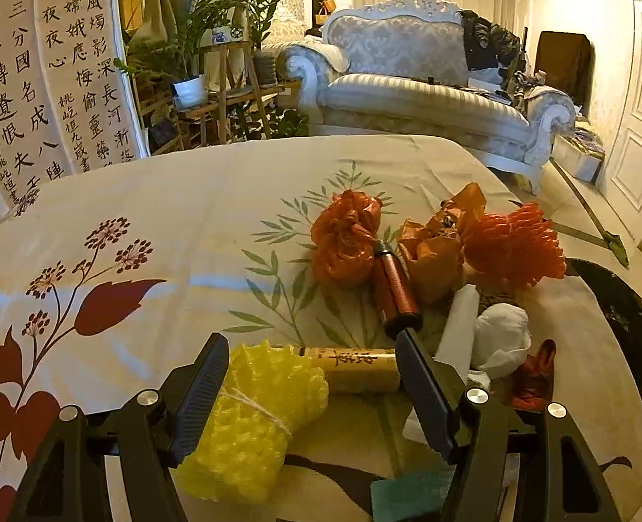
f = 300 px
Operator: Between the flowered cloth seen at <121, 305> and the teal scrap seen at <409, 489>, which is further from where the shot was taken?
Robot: The flowered cloth is farther.
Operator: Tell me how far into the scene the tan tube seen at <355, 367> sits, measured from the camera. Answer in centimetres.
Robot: Approximately 13.9 centimetres.
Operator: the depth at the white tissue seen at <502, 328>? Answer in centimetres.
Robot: I'd say 13.9 centimetres.
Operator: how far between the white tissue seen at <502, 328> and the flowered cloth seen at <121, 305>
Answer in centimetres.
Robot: About 25.4 centimetres apart.
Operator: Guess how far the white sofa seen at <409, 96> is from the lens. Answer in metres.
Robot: Looks like 1.460 metres.
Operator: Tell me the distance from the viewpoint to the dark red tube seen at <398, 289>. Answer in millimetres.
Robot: Close to 174 millimetres.
